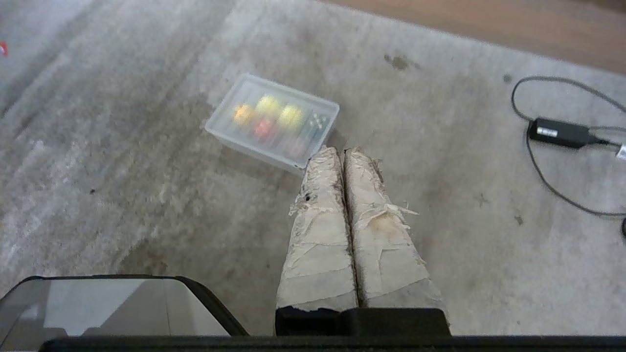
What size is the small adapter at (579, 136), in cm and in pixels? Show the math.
True size ~ 18.0 cm
Endpoints: (528, 127), (608, 142)
Apparent size = sqrt((608 - 528)**2 + (142 - 127)**2) = 81 px
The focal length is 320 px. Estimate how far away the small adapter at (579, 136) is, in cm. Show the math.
Distance from the camera = focal length * true size / apparent size = 320 * 18.0 / 81 = 71.1 cm
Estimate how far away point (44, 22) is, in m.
1.013
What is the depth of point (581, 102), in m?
0.755
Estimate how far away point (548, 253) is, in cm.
63.1
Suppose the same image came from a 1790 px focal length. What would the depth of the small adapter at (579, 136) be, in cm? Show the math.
Distance from the camera = focal length * true size / apparent size = 1790 * 18.0 / 81 = 397.8 cm
